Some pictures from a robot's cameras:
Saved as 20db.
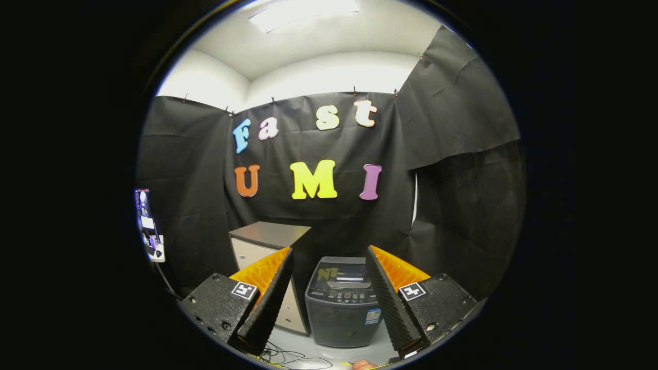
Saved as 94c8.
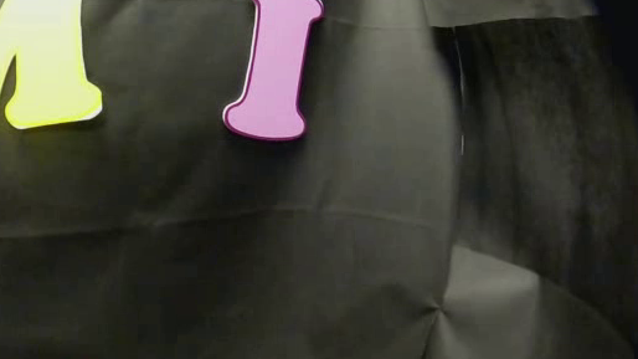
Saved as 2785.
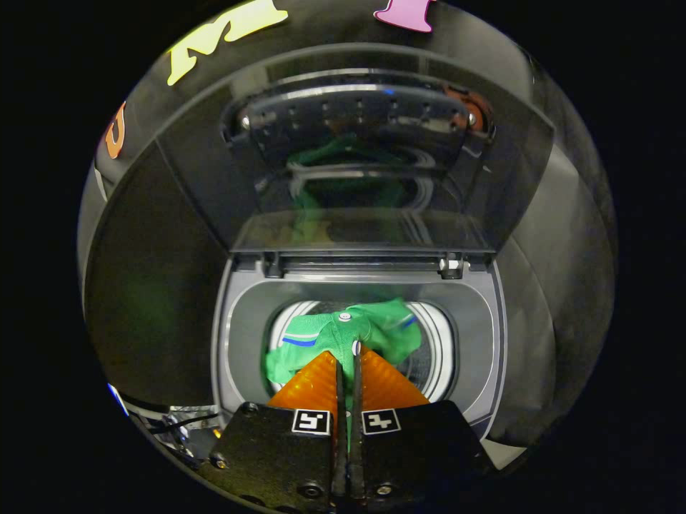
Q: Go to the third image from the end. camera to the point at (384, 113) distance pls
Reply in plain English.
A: Looks like 1.11 meters.
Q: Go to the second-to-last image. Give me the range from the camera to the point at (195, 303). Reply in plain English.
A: 0.54 meters from the camera.
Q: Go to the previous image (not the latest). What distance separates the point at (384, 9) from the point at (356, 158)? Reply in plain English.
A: About 0.30 meters.
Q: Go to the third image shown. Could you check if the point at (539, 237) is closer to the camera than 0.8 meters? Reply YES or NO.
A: YES
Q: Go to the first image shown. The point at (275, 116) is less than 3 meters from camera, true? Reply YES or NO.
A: YES
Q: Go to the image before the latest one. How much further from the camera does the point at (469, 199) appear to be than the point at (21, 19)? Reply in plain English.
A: Depth difference is 0.23 meters.
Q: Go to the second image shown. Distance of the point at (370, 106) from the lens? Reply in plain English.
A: 0.60 meters from the camera.
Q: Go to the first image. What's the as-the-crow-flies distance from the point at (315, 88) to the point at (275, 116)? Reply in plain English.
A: Best guess: 0.49 meters.
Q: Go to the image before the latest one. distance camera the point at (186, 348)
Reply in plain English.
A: 0.54 meters or so.
